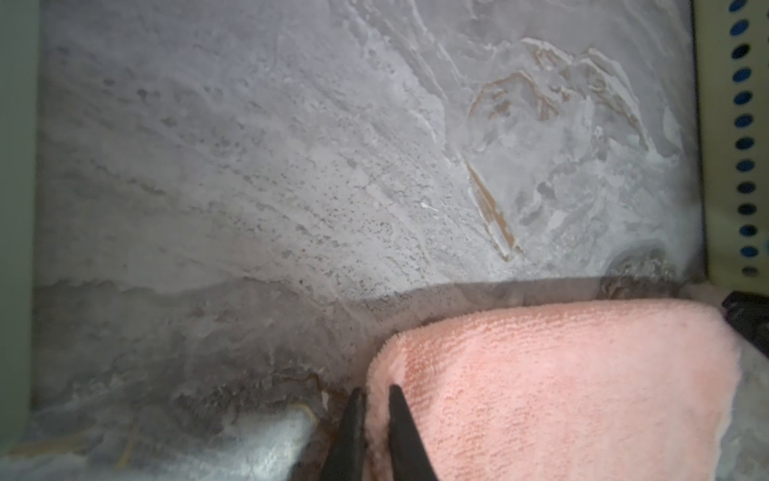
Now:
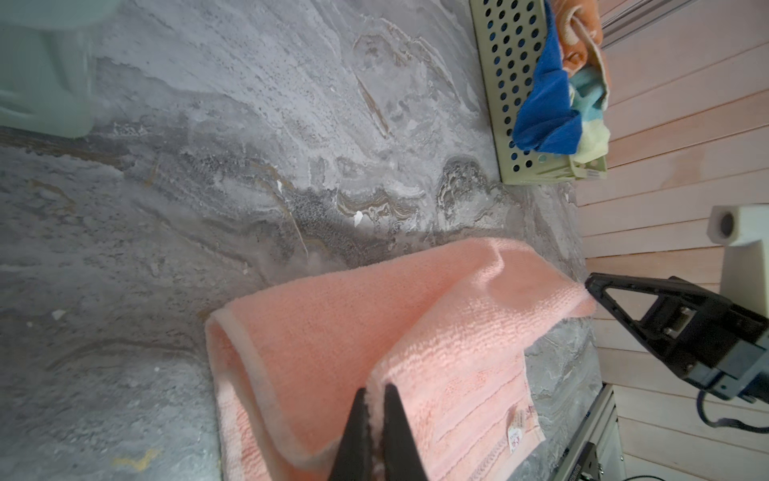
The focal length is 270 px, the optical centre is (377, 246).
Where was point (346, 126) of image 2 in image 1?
[443, 261]
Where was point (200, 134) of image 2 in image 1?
[203, 357]
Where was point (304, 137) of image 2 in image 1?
[371, 304]
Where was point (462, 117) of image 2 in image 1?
[648, 174]
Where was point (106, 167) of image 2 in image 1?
[62, 458]
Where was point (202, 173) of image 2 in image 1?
[206, 419]
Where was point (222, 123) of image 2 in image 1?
[239, 327]
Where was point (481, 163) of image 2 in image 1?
[669, 246]
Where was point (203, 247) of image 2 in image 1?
out of view
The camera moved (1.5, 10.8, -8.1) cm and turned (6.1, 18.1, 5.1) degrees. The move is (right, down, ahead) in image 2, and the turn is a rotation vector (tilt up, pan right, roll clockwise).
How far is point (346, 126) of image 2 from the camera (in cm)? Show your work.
Match in image 1: (443, 261)
Lens distortion: small
Without the rotation = (443, 261) rotated by (-6.1, -18.1, -5.1) degrees = (359, 287)
Parallax in y = 287 - 126 = 161 px
Pixels from centre = 287 - 246 = 41 px
Depth = (focal length * move down - pixels from centre * move ahead) / parallax = (270 * 10.8 - 41 * (-8.1)) / 161 = (2916 - (-332.1)) / 161 = 3248.1 / 161 = 20.2 cm
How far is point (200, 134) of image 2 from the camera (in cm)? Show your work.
Match in image 1: (203, 357)
Lens distortion: small, but non-square pixels can throw off triangulation
Depth by eye ~ 14.6 cm
